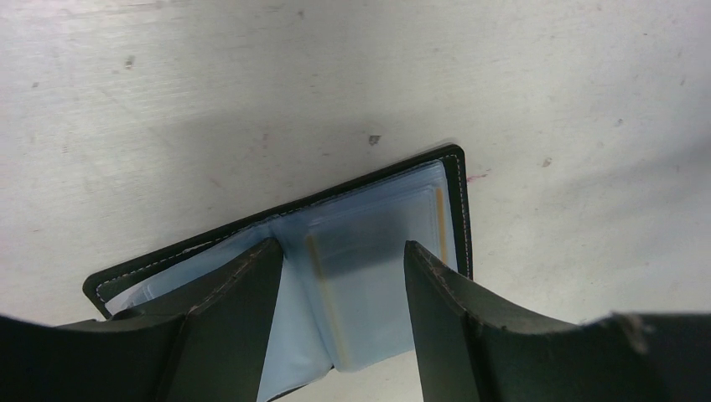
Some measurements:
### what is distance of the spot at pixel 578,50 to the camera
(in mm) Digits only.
154

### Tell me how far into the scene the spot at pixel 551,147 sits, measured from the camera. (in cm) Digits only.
17.5

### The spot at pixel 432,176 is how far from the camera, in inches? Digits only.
6.2

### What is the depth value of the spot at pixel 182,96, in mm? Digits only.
117

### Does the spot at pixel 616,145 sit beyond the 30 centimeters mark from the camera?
no

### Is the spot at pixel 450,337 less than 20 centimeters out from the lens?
yes

